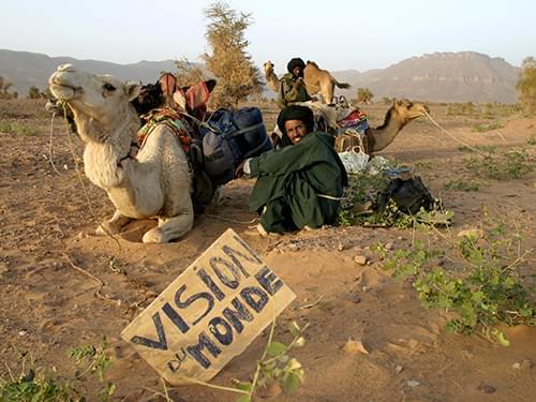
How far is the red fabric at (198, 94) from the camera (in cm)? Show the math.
Edge pixels: (185, 99), (210, 92)
Actual span ≈ 24.3 cm
Span in pixels = √((210 − 185)² + (99 − 92)²) = 26 px
Focal length ≈ 620 px
Depth = focal length × actual span ÷ span in pixels = 620 × 24.3 ÷ 26 = 579.5 cm
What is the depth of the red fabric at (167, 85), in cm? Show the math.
Edge pixels: (167, 72), (167, 95)
Actual span ≈ 22.5 cm
Span in pixels = 95 − 72 = 23 px
Depth = focal length × actual span ÷ span in pixels = 620 × 22.5 ÷ 23 = 606.5 cm
